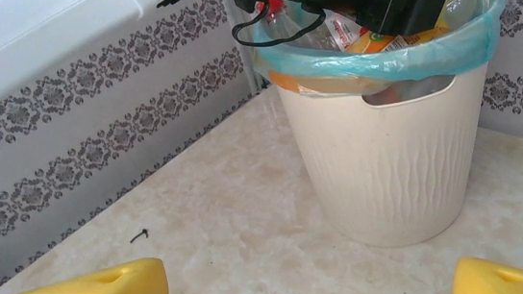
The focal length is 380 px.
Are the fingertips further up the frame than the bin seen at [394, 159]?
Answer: no
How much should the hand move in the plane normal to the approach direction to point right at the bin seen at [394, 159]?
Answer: right: 9.3 centimetres, down: 12.8 centimetres
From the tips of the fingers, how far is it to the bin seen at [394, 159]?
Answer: 32.4 centimetres
